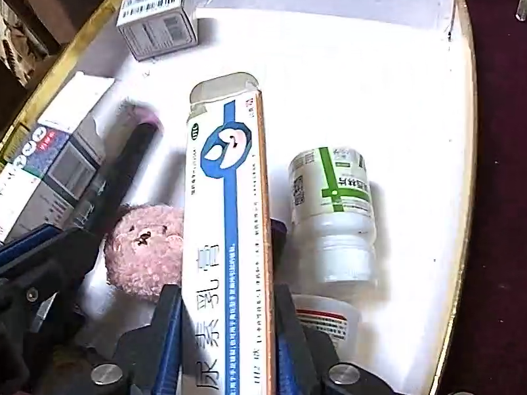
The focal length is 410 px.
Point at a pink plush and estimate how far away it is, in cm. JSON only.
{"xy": [145, 243], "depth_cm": 16.1}
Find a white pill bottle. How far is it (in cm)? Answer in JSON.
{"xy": [331, 205], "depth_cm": 14.2}
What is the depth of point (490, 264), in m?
0.142
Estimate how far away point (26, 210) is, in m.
0.185
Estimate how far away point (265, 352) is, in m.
0.089
